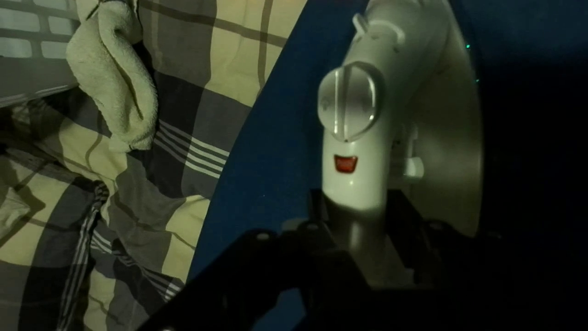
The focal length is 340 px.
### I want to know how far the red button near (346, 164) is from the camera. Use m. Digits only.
0.146

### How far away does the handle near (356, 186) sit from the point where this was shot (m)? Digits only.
0.147

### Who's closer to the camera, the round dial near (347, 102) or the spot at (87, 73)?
round dial near (347, 102)

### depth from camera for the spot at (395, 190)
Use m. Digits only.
0.161

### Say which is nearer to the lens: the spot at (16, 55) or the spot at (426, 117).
spot at (426, 117)

